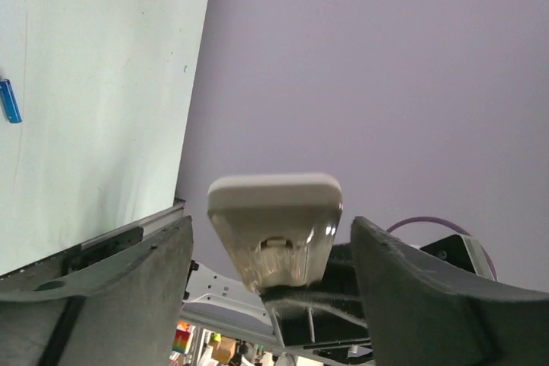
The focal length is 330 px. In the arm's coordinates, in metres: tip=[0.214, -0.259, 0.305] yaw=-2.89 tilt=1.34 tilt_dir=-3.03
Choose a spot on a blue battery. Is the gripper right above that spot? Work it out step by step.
Blue battery: pixel (4, 87)
Spot straight below the gripper: (271, 225)
Gap right in the picture: about 0.120 m (measured parallel to the ground, though from here the point appears left of the landing spot)
Gap up in the picture: about -0.078 m (measured parallel to the ground, though from here the point appears above the landing spot)
Picture right, in the arm's axes = (cos(yaw), sin(yaw)) = (cos(-2.89), sin(-2.89)) = (-0.969, -0.249)
Picture up, in the arm's axes = (-sin(yaw), cos(yaw)) = (0.249, -0.969)
Move = gap right * picture right + gap up * picture up = 0.120 * (-0.969, -0.249) + (-0.078) * (0.249, -0.969) = (-0.136, 0.046) m
Target = tip + move = (0.214, -0.259) + (-0.136, 0.046) = (0.078, -0.213) m
Distance to move = sqrt((-0.136)^2 + 0.046^2) = 0.144 m
Lined up (within 0.02 m)? 0.144 >= 0.02, so no
